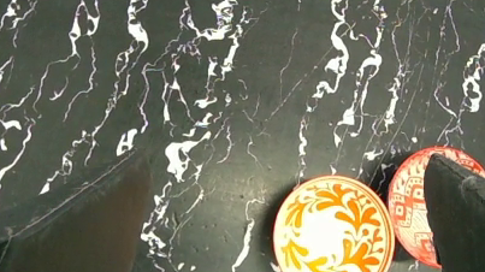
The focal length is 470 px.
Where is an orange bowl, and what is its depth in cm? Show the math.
Position in the image: (332, 230)
Endpoints: (273, 240), (394, 240)
Size in the image = 394 - 273 = 121 px
Physical size ≈ 11.3 cm
Depth = focal length × physical size / size in the image = 470 × 11.3 / 121 = 43.9 cm
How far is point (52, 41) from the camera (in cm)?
48.0
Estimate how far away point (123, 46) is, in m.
0.493
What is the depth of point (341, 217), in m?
0.476
